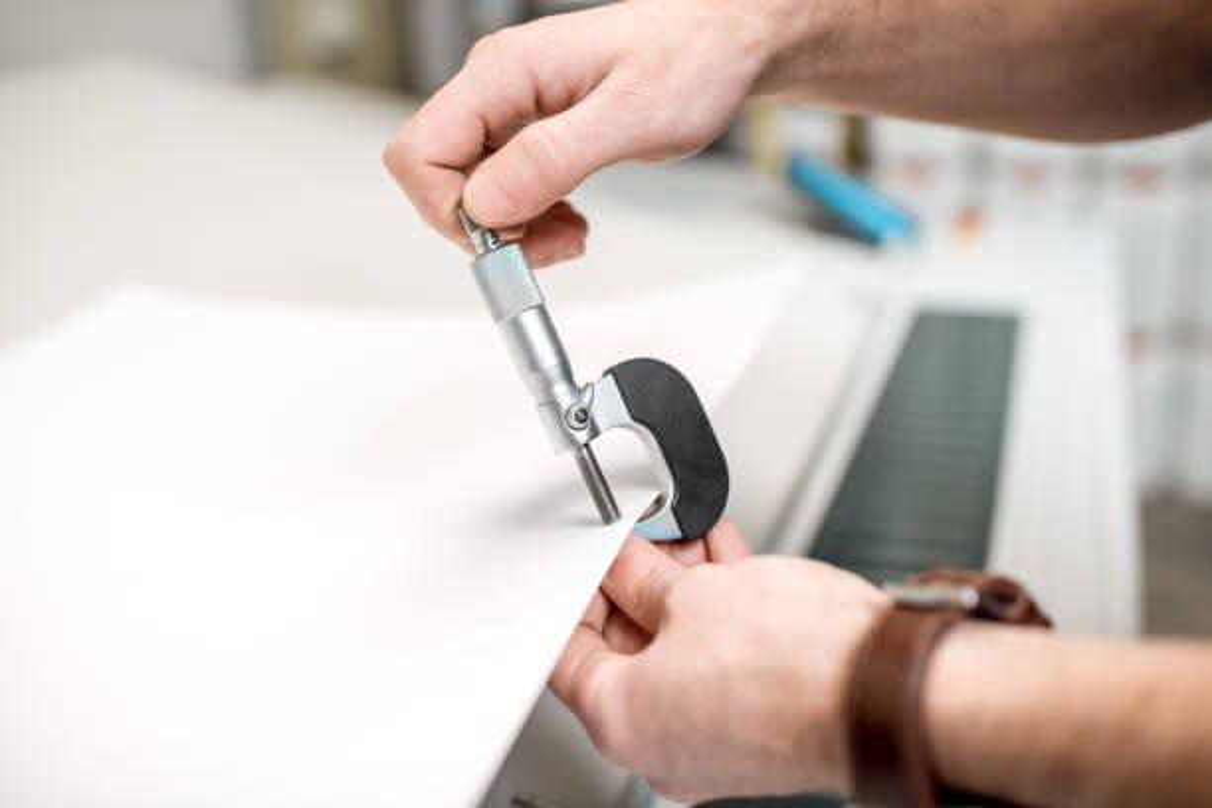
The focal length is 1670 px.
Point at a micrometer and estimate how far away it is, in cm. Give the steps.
Position in the image: (606, 401)
Edge pixels: (460, 210), (717, 519)
Apparent span = √((717 − 460)² + (519 − 210)²) = 402 px
True span ≈ 14.0 cm
Depth = focal length × true span / apparent span = 1670 × 14.0 / 402 = 58.2 cm
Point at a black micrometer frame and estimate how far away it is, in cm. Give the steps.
Position in the image: (678, 438)
Edge pixels: (642, 359), (713, 525)
Apparent span = √((713 − 642)² + (525 − 359)²) = 181 px
True span ≈ 6.4 cm
Depth = focal length × true span / apparent span = 1670 × 6.4 / 181 = 59.0 cm
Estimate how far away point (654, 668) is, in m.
0.524
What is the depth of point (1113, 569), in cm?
72.7
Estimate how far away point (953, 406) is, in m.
0.856
